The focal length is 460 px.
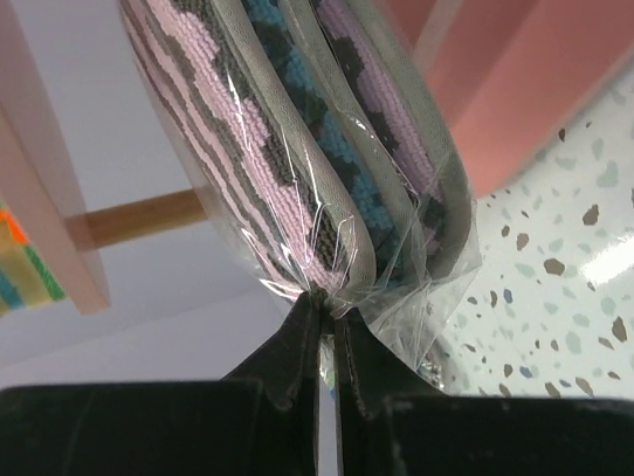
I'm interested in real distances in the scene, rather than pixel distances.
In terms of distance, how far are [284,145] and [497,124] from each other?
11.82 inches

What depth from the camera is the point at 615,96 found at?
307 mm

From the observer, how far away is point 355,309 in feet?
0.403

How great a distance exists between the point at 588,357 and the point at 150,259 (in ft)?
2.156

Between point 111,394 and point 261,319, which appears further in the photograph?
point 261,319

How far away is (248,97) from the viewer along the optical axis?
0.122 meters

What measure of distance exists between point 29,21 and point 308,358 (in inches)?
16.07

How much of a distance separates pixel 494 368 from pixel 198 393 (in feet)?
1.734

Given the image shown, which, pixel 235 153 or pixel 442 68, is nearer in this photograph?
pixel 235 153

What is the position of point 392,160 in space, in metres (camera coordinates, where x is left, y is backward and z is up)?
(-0.021, -0.125, 0.021)

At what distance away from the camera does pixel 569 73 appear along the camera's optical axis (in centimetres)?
30.3

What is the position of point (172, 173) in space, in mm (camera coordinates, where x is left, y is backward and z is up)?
(187, -602, 83)

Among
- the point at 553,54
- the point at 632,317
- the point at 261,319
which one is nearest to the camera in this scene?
the point at 553,54

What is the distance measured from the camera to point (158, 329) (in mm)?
1033

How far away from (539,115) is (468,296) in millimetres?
236

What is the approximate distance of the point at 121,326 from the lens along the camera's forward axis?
3.248 feet

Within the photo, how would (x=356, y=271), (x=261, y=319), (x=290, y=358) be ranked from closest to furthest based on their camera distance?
(x=290, y=358), (x=356, y=271), (x=261, y=319)

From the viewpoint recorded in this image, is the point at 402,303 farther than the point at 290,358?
Yes

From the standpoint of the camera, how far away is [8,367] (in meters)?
0.929

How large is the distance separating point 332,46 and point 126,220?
30.0cm

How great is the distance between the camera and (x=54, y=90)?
429mm

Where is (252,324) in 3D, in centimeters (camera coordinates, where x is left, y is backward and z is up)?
(15.2, -108.5, -20.4)

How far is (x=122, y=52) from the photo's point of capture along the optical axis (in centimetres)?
42.9
